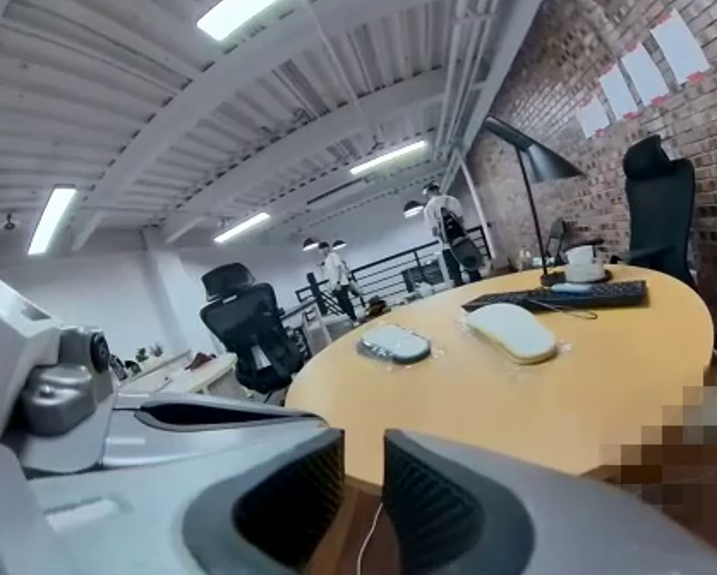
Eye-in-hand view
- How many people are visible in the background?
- Two people
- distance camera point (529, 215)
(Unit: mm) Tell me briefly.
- Its depth is about 2913 mm.
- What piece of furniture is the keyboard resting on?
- The wooden-topped table
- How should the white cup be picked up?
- Grip it gently and keep it upright in case there is liquid inside.
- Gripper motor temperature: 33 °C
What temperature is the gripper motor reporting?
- The gripper motor is reporting 33 °C.
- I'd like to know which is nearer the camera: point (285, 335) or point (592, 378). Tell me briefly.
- Point (592, 378).
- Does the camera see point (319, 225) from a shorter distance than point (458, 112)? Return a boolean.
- False
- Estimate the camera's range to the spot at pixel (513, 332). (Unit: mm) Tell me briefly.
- 417 mm or so.
